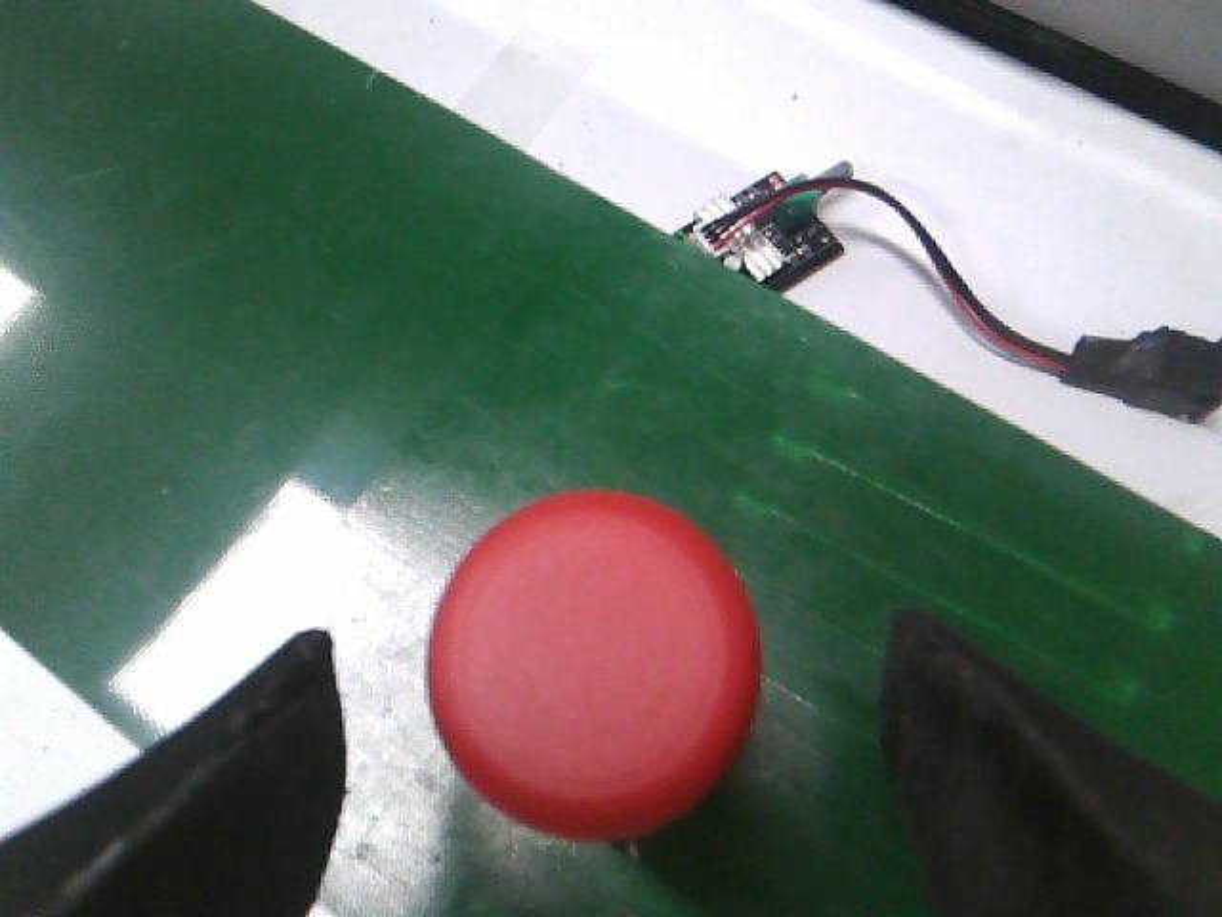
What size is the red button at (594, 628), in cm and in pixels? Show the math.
Real size ≈ 4.1 cm
Opposite edges: (594, 491), (594, 839)
Size in pixels = 839 − 491 = 348 px
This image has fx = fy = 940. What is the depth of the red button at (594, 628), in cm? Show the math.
Depth = focal length × real size / size in pixels = 940 × 4.1 / 348 = 11.1 cm
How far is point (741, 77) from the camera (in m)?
0.316
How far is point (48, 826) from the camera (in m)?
0.074
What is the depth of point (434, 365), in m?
0.202
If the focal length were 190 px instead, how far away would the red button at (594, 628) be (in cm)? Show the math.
Depth = focal length × real size / size in pixels = 190 × 4.1 / 348 = 2.2 cm
